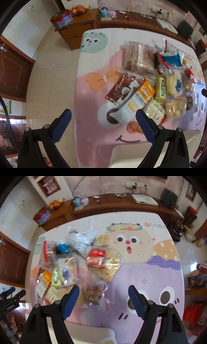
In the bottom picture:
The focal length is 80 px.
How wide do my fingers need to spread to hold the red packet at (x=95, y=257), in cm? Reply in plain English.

roughly 4.1 centimeters

